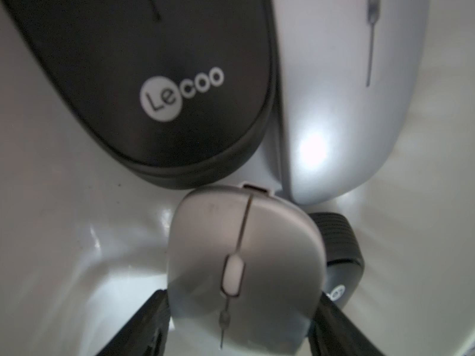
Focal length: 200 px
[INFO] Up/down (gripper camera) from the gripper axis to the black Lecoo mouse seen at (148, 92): up
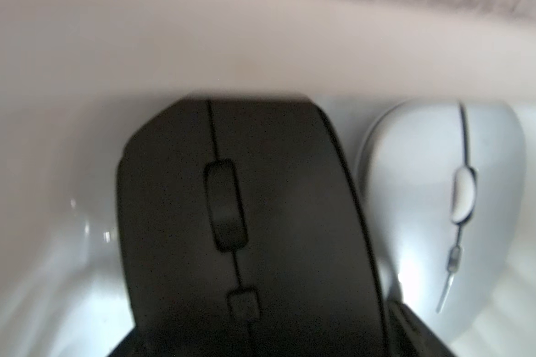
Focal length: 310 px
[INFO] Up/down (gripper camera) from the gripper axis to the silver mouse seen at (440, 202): up
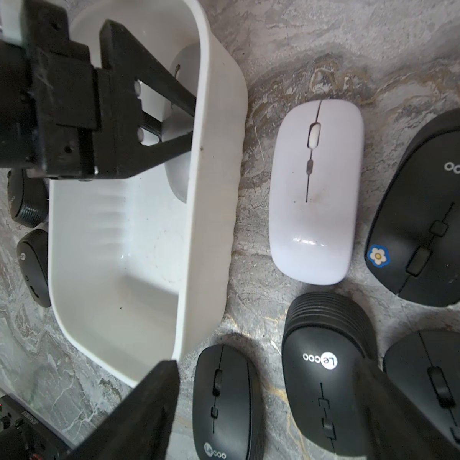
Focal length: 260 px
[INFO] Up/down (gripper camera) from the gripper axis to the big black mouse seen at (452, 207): up
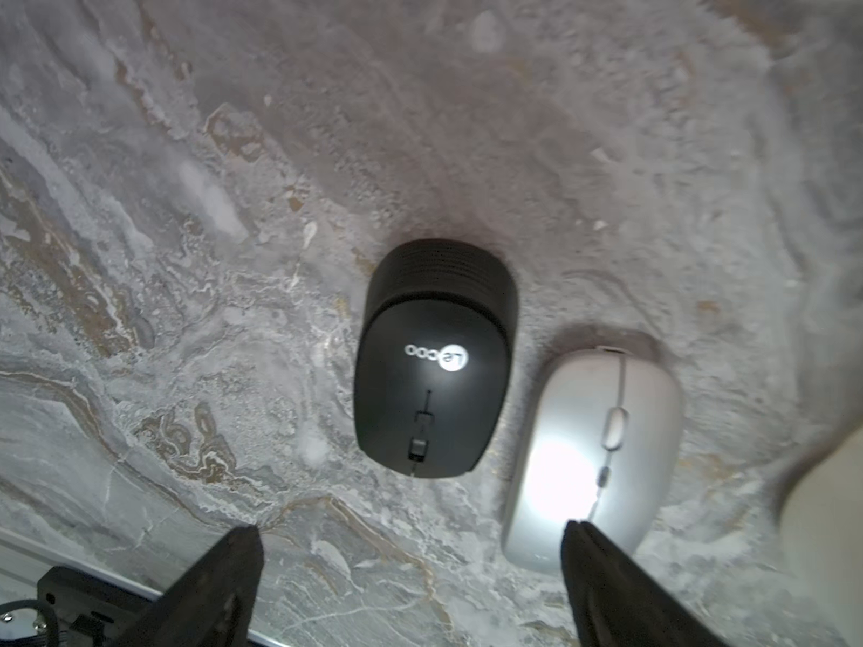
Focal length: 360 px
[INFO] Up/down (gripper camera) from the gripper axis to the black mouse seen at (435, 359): up
